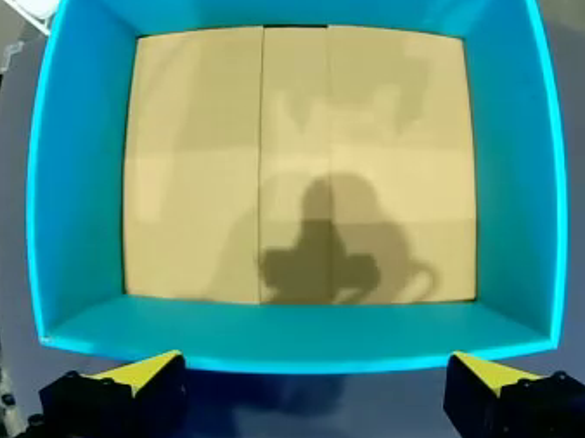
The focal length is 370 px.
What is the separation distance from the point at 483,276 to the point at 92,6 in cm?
44.7

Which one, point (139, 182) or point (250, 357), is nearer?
point (250, 357)

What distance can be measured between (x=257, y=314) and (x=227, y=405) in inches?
5.02

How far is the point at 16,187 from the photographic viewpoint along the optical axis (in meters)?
0.365

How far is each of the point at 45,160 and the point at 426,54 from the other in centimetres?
36.0

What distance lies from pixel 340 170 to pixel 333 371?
0.632 feet

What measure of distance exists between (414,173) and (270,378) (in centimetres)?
24.7

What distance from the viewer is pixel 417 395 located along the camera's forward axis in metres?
0.336

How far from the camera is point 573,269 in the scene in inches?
12.80

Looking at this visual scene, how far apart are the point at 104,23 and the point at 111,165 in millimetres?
141

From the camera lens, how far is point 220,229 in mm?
346

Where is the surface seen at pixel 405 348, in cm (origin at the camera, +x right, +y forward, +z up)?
(7.2, 21.6, -8.3)

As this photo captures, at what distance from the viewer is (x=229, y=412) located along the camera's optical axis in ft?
1.142

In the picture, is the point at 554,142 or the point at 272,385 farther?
the point at 272,385

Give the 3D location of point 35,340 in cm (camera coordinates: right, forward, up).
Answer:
(-33.0, 36.4, -15.2)

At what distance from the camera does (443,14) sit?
290 mm

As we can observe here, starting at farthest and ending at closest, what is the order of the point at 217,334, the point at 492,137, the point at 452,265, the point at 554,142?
the point at 452,265 → the point at 492,137 → the point at 217,334 → the point at 554,142

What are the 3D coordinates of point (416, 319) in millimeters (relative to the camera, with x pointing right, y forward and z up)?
(101, 280, -83)

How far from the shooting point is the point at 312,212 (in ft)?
1.117

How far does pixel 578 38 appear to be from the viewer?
0.323m

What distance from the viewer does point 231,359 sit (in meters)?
0.210

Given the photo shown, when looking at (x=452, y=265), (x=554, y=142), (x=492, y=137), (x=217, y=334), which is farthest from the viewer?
(x=452, y=265)

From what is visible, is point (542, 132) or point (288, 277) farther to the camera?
point (288, 277)
